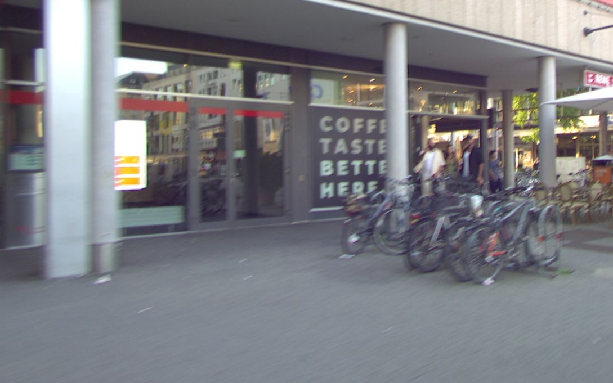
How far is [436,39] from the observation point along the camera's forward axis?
38.2 feet

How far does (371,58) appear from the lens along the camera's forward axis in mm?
13721

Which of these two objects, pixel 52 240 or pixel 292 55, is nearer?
pixel 52 240

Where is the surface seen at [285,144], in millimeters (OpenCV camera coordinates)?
(-450, -988, 12382)

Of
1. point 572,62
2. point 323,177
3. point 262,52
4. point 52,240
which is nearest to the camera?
point 52,240

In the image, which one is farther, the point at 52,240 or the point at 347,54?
the point at 347,54

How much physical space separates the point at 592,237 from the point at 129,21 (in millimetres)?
8996

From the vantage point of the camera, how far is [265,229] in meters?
11.1

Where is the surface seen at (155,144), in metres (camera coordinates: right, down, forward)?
(-5.33, -1.64, 20.83)

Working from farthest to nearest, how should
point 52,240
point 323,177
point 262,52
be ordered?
1. point 323,177
2. point 262,52
3. point 52,240

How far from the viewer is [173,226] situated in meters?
12.1

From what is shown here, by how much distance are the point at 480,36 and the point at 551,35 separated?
235 centimetres

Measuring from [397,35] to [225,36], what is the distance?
3.60 m

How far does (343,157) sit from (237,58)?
10.8ft

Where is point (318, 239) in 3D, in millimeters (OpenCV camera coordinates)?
(216, 765, 9470)

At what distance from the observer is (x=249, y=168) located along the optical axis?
1488 cm

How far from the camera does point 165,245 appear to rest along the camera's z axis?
9318mm

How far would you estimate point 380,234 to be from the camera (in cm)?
841

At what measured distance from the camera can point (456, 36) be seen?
447 inches

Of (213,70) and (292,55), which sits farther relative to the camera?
(213,70)

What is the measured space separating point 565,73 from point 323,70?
318 inches

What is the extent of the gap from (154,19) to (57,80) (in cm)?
372

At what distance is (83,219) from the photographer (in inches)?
286
